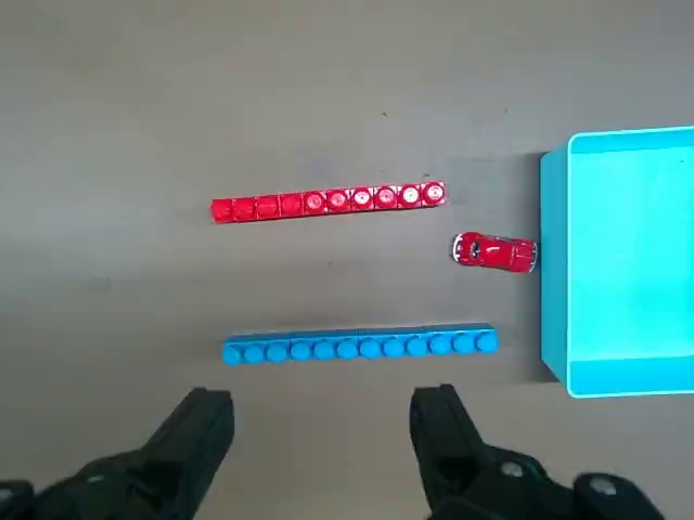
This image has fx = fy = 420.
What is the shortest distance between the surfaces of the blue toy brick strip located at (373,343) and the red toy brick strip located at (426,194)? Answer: Roughly 159 mm
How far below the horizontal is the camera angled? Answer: Roughly 84 degrees
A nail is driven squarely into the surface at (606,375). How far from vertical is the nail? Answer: Roughly 76 degrees
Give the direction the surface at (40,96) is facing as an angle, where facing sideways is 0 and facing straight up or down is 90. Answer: Roughly 90 degrees
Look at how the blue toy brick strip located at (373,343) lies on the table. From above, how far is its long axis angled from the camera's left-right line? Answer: Roughly 3 degrees
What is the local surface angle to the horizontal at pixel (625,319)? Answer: Roughly 0 degrees
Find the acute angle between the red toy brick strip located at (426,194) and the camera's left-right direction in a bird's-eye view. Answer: Roughly 5 degrees
